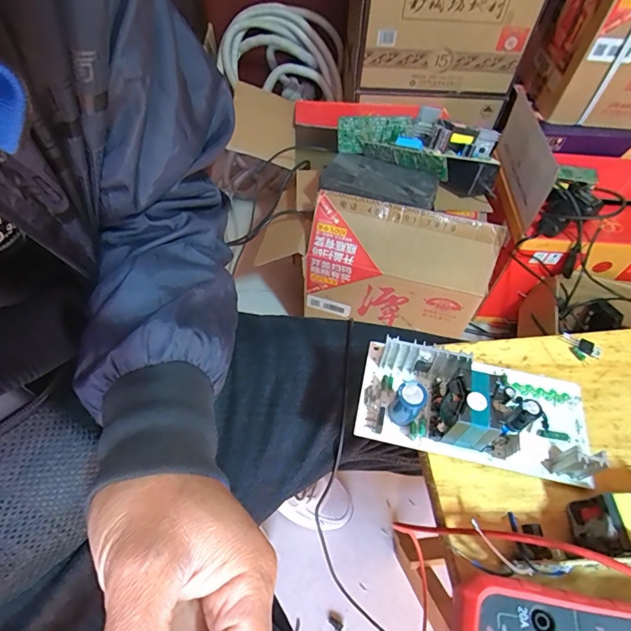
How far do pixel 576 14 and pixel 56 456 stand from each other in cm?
103.5

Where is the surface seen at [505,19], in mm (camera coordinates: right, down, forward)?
(383, -598, 832)

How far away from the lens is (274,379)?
0.379m

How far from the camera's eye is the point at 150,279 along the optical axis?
274 millimetres

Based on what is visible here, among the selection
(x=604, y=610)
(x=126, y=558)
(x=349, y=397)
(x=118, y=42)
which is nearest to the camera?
(x=126, y=558)

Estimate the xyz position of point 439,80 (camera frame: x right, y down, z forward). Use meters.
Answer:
(0.283, -0.536, 0.940)

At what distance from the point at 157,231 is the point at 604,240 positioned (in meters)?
0.851

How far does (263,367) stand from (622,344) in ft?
0.965

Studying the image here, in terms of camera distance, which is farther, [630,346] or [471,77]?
[471,77]

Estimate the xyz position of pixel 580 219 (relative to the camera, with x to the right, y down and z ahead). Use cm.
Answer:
(48.6, -17.6, 75.5)

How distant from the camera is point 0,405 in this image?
0.754ft

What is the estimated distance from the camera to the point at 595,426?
279 millimetres

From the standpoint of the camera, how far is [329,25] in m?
1.150

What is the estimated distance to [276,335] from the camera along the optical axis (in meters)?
0.402

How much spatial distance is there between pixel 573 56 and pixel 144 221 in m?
0.899

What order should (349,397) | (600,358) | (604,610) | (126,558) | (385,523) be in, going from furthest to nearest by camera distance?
(385,523) > (349,397) > (600,358) > (604,610) > (126,558)

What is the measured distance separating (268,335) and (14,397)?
0.211 meters

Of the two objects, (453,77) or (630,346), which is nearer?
(630,346)

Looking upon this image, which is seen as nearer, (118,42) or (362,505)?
(118,42)

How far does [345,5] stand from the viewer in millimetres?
1095

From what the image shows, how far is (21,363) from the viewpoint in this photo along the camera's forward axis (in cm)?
22.6

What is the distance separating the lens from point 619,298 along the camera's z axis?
2.657 ft

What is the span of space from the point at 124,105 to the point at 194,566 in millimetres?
243
